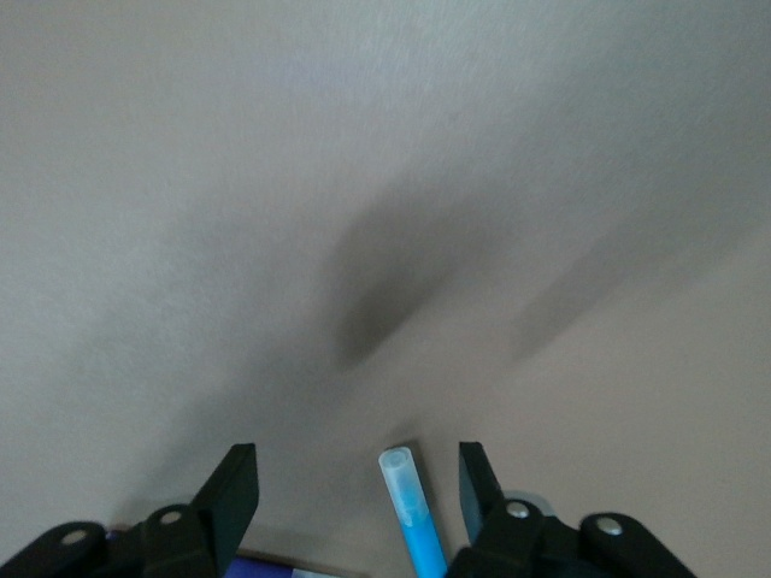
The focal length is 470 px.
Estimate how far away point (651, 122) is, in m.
0.17
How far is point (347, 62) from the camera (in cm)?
16.4
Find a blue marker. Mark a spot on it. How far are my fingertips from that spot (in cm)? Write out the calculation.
Where the fingertips would meet: pixel (357, 460), depth ≈ 16.4 cm
Blue marker: pixel (398, 464), depth ≈ 21.2 cm
Forward = object depth - fingertip depth = 21.2 - 16.4 = 4.8 cm
Right of the fingertips ≈ 1.5 cm
Down from the fingertips ≈ 1.9 cm
Total distance = √(forward² + right² + down²) = √(4.8² + 1.5² + 1.9²) = 5.4 cm
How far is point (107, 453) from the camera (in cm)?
21.5
